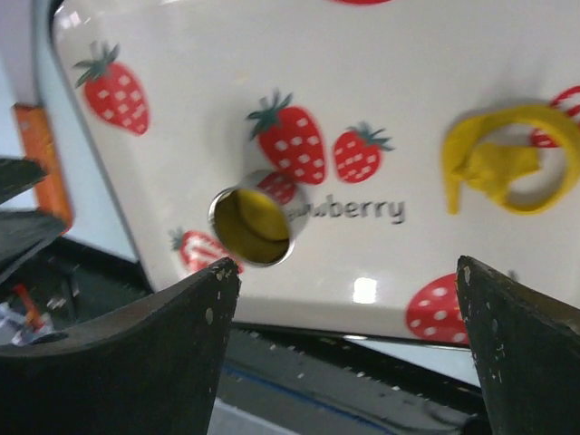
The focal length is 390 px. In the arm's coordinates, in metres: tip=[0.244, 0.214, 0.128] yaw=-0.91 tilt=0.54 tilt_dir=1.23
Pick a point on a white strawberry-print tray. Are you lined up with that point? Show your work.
White strawberry-print tray: pixel (319, 90)
Going straight down, the gripper lands at: (401, 174)
Error right in the picture ≈ -0.052 m
Error up in the picture ≈ 0.049 m
Picture right, in the arm's axes = (cos(yaw), sin(yaw)) = (cos(-0.91), sin(-0.91)) = (0.614, -0.790)
Picture up, in the arm's axes = (-sin(yaw), cos(yaw)) = (0.790, 0.614)
Move = error right × picture right + error up × picture up = -0.052 × (0.614, -0.790) + 0.049 × (0.790, 0.614) = (0.007, 0.071) m
Target = tip + move = (0.244, 0.214) + (0.007, 0.071) = (0.251, 0.285) m
Length of the move = √(0.007² + 0.071²) = 0.071 m
Lined up (within 0.02 m)? 0.071 ≥ 0.02, so no
